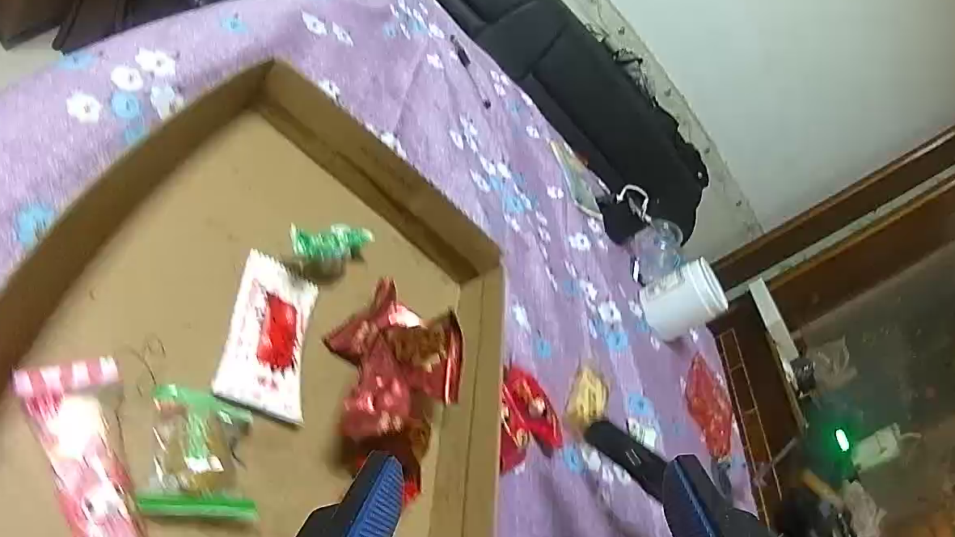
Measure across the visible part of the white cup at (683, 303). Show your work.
Physical size ~ 8.0 cm
Opposite edges: (669, 275), (696, 326)
Apparent size = sqrt((696 - 669)**2 + (326 - 275)**2) = 58 px
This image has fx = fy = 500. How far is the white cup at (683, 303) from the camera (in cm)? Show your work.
Depth = focal length * physical size / apparent size = 500 * 8.0 / 58 = 69.0 cm
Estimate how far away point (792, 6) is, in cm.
134.7
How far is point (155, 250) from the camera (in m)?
0.16
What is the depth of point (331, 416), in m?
0.21
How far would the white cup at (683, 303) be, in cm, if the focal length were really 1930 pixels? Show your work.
Depth = focal length * physical size / apparent size = 1930 * 8.0 / 58 = 266.2 cm
